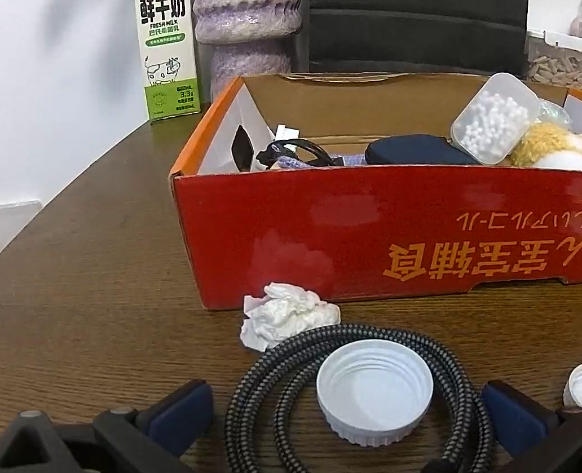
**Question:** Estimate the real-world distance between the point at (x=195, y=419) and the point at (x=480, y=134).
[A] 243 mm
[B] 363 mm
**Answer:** A

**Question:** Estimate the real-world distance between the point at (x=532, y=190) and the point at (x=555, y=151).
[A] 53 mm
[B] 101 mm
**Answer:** B

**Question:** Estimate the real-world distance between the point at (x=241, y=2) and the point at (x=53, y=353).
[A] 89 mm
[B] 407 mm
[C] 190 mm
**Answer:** B

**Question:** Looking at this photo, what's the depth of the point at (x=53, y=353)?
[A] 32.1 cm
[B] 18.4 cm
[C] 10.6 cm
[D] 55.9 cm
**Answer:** B

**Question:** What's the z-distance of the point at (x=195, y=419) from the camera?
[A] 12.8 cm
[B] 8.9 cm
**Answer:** A

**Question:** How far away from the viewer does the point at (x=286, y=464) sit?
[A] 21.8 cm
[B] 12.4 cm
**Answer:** B

